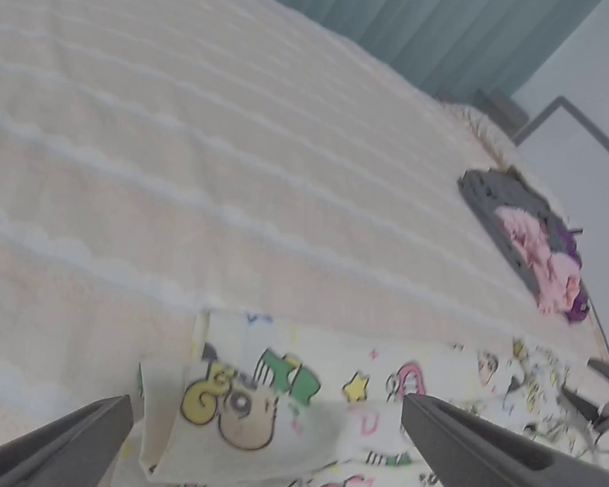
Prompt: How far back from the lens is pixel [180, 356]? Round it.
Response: 14cm.

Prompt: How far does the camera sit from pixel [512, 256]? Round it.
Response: 52cm.

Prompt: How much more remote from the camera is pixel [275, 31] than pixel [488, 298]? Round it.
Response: 22cm.

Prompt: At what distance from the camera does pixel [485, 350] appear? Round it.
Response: 30cm.

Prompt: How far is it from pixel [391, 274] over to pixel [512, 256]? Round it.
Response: 40cm.

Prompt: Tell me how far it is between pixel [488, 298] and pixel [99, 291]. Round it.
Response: 44cm.

